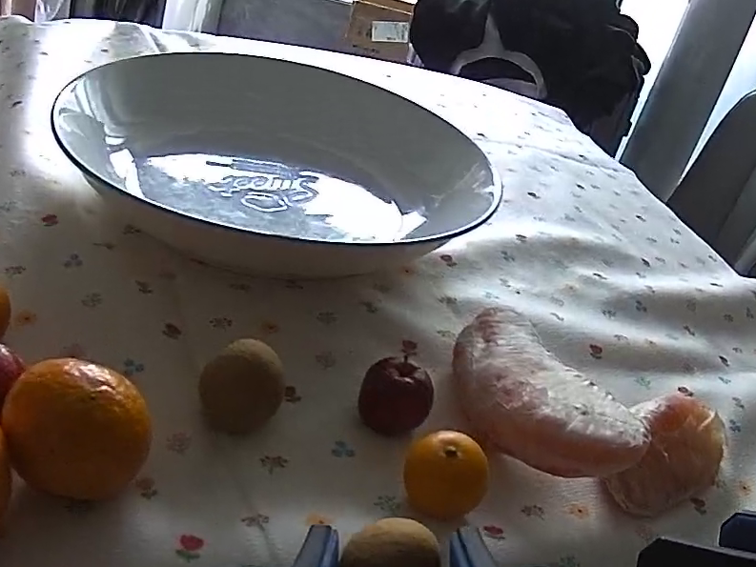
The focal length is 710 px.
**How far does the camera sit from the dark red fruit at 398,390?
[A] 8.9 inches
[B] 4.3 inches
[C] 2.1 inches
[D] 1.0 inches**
A

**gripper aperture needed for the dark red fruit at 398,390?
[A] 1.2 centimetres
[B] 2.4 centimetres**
B

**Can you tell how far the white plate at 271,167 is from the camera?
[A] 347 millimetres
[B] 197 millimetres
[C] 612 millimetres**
A

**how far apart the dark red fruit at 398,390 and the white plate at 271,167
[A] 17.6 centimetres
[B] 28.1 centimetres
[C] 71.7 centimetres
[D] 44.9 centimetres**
A

